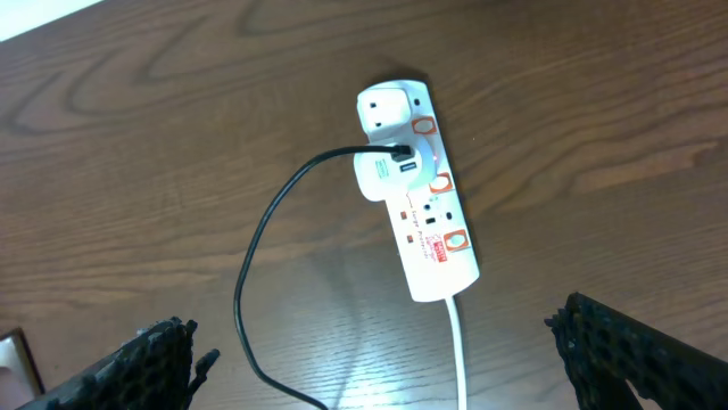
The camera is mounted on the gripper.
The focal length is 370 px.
Pixel (623, 272) vs pixel (137, 256), which is nearer the lens? pixel (623, 272)
What is the distance between the camera and pixel (263, 341)? 39.4 cm
Estimate how far from the lens pixel (333, 376) is. 37.9 cm
Work out how far pixel (115, 201) is from the camera's viewpoint. 43.0 cm
Distance of pixel (311, 370) from the lens? 38.4 cm
What is the Euclidean distance between pixel (623, 272) and pixel (311, 370)? 31.5 cm
Measure how far pixel (333, 376) and pixel (137, 256) are from each other. 26.2 cm
